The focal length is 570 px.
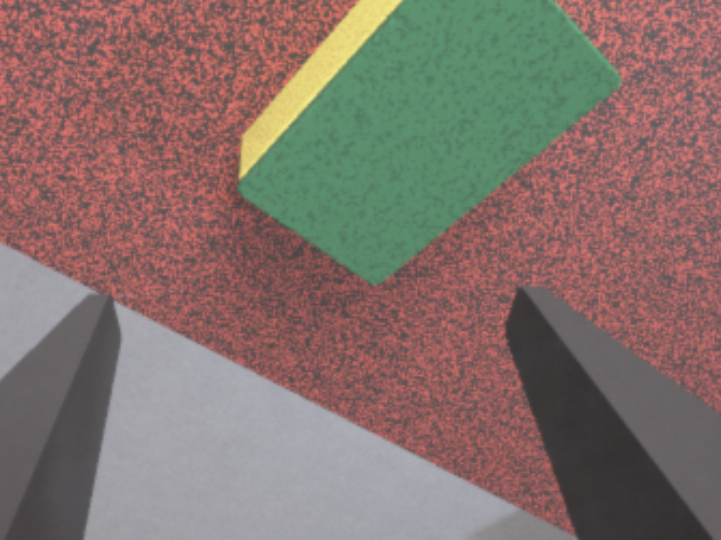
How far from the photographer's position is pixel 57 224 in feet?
0.723

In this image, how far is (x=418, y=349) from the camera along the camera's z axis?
296 millimetres

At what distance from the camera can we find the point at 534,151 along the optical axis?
0.185 metres

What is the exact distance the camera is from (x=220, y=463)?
1.546 meters

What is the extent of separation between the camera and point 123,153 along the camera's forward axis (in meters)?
0.205

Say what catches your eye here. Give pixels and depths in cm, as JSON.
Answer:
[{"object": "sponge", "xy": [420, 102], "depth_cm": 16.8}]

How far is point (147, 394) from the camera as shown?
1337 millimetres

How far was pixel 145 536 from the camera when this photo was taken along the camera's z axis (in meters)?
1.750

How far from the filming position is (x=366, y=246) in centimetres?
19.9
